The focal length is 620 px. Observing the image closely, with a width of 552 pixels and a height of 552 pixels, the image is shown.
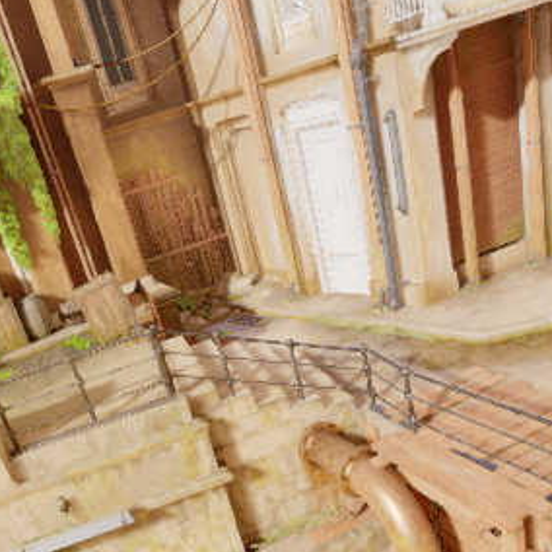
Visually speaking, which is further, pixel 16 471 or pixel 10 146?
pixel 10 146

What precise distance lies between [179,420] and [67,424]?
5.28 ft

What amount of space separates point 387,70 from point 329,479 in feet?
21.9

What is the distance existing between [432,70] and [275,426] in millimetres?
6821

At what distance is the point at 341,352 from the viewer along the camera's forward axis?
11452 millimetres

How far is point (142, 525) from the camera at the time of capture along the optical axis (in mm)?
8116

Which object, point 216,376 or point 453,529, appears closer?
point 453,529

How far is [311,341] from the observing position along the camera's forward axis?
40.0ft

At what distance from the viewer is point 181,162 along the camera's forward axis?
1533cm

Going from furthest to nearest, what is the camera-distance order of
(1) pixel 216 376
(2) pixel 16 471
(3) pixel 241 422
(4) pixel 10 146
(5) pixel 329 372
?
(4) pixel 10 146 > (5) pixel 329 372 > (1) pixel 216 376 > (3) pixel 241 422 > (2) pixel 16 471

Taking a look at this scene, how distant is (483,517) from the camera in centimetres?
647

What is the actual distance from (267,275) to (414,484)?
348 inches

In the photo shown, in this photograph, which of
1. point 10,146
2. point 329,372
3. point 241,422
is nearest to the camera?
point 241,422

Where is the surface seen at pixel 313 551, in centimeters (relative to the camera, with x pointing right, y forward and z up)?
(57, 871, -407)

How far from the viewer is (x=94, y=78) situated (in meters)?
14.5

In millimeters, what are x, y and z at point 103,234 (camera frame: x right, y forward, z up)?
(-3622, 13006, 798)

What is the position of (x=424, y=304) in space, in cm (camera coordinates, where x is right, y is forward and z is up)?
(271, 1217, -64)

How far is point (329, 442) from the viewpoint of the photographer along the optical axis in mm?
8613

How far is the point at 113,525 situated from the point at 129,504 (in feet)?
1.47

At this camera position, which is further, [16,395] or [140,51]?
[140,51]

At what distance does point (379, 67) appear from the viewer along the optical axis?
446 inches

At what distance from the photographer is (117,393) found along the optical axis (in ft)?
29.0

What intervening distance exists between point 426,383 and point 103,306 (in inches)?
225
